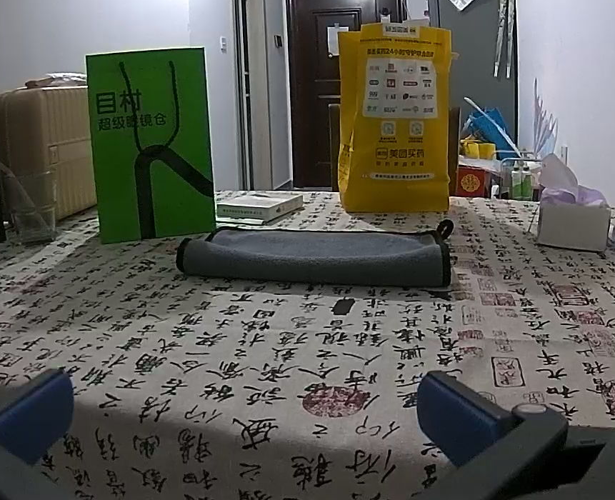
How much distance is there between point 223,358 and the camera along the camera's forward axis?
0.401 meters

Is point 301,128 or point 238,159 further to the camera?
point 301,128

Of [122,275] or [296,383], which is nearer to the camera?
[296,383]

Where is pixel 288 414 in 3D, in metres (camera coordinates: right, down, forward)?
(-0.011, 0.105, 0.327)

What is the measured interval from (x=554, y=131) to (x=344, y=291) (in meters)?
2.097

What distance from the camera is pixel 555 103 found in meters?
2.191

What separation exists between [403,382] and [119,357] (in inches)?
8.63

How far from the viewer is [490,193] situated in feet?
7.537

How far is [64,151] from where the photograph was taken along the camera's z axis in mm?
826

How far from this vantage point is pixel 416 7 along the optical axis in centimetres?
465.0

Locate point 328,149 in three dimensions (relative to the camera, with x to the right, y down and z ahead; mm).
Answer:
(213, -990, 5195)

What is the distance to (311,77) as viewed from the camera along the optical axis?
16.624ft

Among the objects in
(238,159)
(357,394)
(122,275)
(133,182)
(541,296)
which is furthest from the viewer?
(238,159)

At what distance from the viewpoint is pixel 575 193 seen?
0.672 meters

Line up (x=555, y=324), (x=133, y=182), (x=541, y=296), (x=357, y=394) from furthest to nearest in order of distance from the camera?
(x=133, y=182), (x=541, y=296), (x=555, y=324), (x=357, y=394)

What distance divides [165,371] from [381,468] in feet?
0.591

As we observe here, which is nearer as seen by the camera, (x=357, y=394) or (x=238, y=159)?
(x=357, y=394)

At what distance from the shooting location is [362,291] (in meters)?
0.539

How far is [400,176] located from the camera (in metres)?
0.864

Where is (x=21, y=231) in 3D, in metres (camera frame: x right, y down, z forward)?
(-0.438, -0.028, 0.734)

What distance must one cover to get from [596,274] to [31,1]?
3.869 metres

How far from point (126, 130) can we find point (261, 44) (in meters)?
4.122

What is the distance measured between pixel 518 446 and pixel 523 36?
129.44 inches
